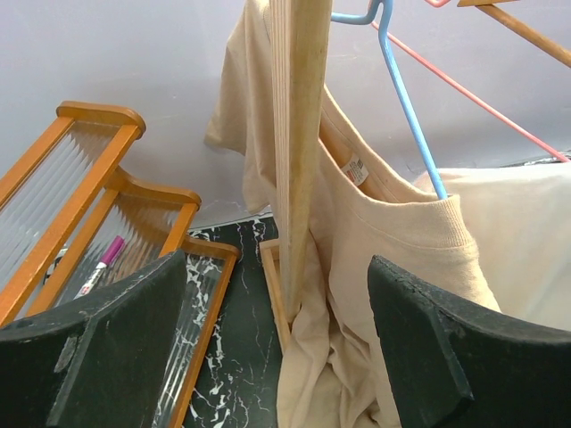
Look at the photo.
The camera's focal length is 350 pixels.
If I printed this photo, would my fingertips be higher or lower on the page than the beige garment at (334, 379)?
higher
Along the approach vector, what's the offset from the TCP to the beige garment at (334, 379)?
about 1.8 inches
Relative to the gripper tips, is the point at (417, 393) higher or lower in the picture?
lower
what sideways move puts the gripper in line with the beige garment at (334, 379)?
2.8 inches to the right
